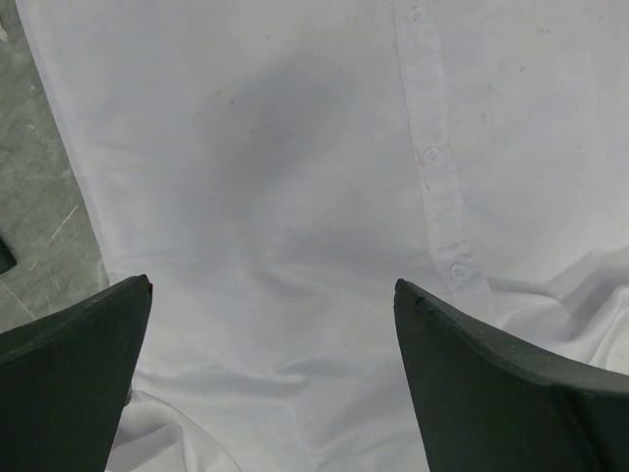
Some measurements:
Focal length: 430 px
Judging by eye, the spot at pixel (357, 341) is 29.7 centimeters from the camera.
Judging by eye, the spot at pixel (446, 175) is 29.1 centimeters from the camera.
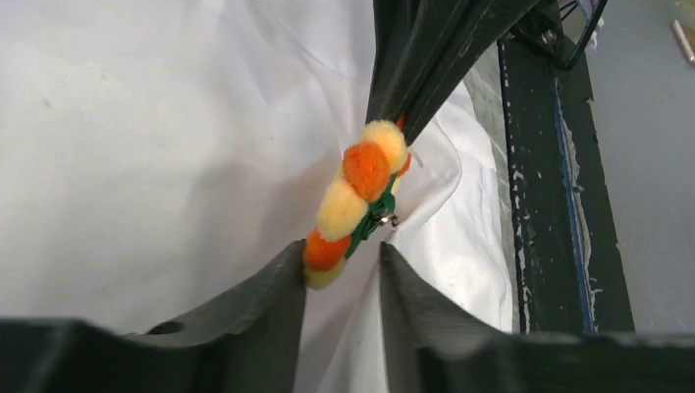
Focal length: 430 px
Judging by eye, the brooch seen at (349, 205) is 11.8 centimeters from the camera.
Judging by eye, the spot at pixel (243, 34) is 20.1 centimeters from the camera.
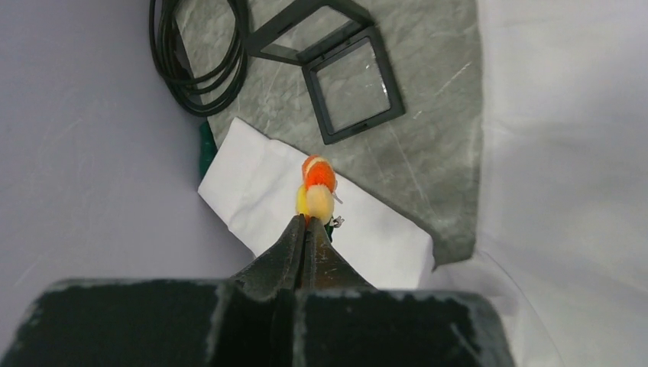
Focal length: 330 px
Judging by eye, the spot at pixel (479, 67) is 21.2 centimeters from the camera.
Judging by eye, the open black display box seen at (352, 84) is 25.9 centimeters from the camera.
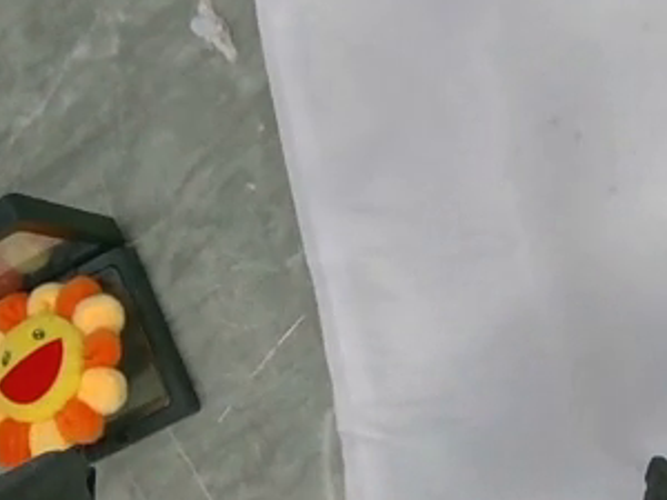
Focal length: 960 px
Judging by eye, the brooch seen at (45, 372) is 34.2 centimeters from the camera.
Judging by eye, the spot at pixel (470, 87) is 34.0 centimeters from the camera.
